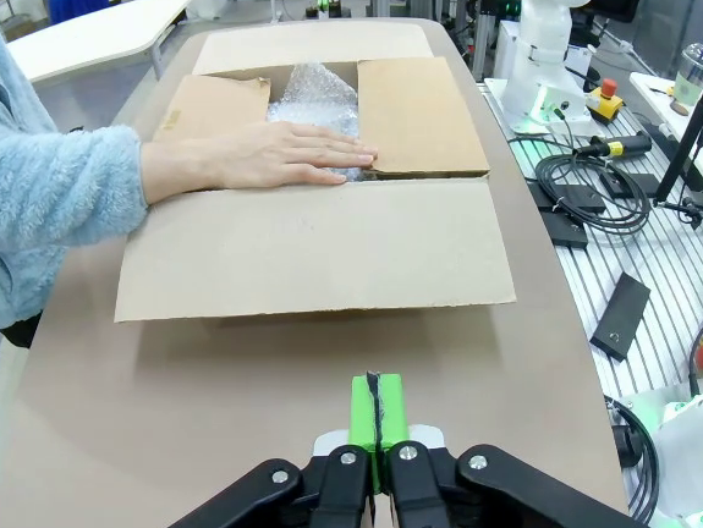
Operator: Give me the depth of the point at (351, 264).
Robot: roughly 35.1 cm
Operator: I'd like the distance from the camera to the point at (270, 487).
Robot: roughly 9.0 cm
Operator: So how much further back is the point at (596, 275) than the point at (556, 507), then?
Robot: roughly 55.3 cm
Operator: Distance of the point at (441, 191) from the lens?
Robot: roughly 38.5 cm
